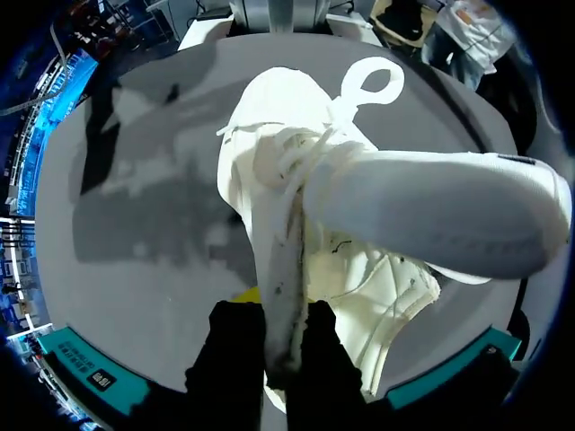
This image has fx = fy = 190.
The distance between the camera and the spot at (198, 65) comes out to 8.3 inches.
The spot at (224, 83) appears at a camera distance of 8.1 inches.
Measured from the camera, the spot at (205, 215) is 7.7 inches away.
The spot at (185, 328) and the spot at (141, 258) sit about 4.2 inches from each other.
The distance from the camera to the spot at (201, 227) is 7.6 inches.
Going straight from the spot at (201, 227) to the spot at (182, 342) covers 6.3 inches.
